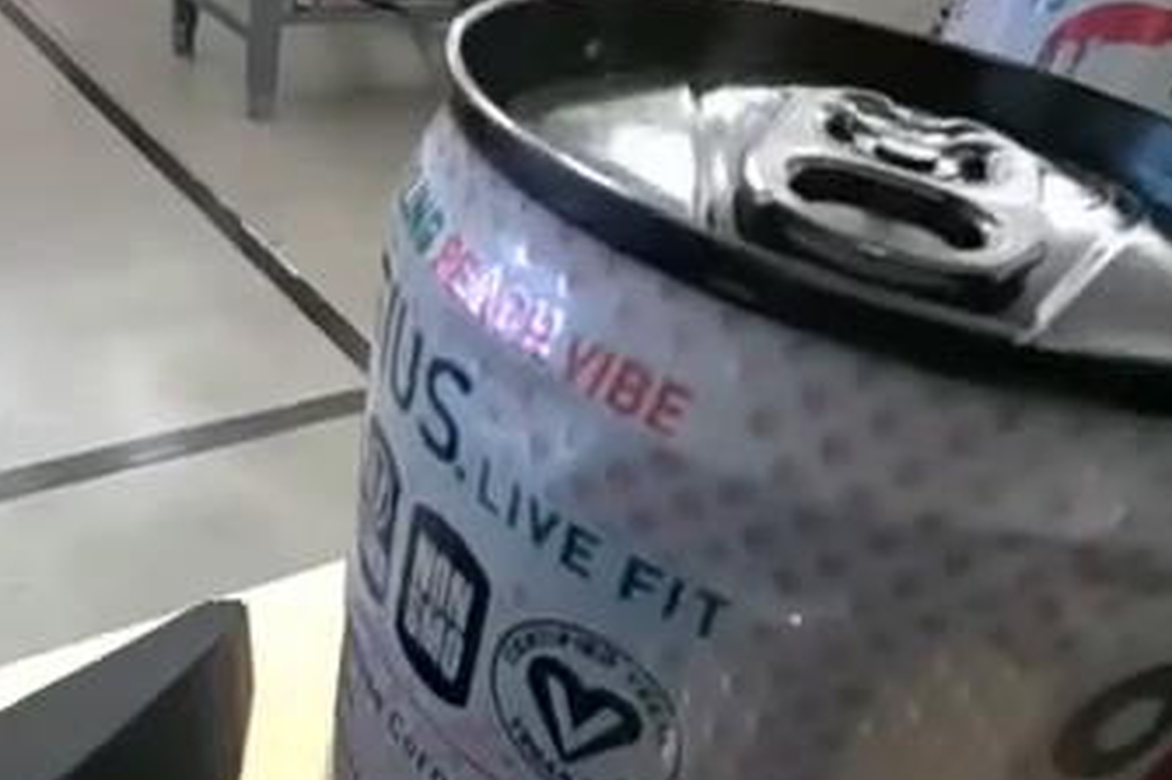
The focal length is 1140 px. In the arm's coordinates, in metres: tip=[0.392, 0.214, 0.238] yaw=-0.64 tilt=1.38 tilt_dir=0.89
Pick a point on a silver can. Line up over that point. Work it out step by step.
Silver can: at (806, 554)
Going straight down, the gripper lands at: (633, 658)
Offset right in the picture ≈ -0.001 m
Offset up in the picture ≈ -0.031 m (measured parallel to the ground, though from here the point appears above the landing spot)
Picture right, in the arm's axes = (cos(yaw), sin(yaw)) = (cos(-0.64), sin(-0.64)) = (0.802, -0.597)
Picture up, in the arm's axes = (-sin(yaw), cos(yaw)) = (0.597, 0.802)
Move = offset right × picture right + offset up × picture up = -0.001 × (0.802, -0.597) + (-0.031) × (0.597, 0.802) = (-0.019, -0.024) m
Target = tip + move = (0.392, 0.214) + (-0.019, -0.024) = (0.373, 0.190) m
Distance to move = √((-0.019)² + (-0.024)²) = 0.031 m
Lined up to begin with (within 0.02 m)? 0.031 ≥ 0.02, so no
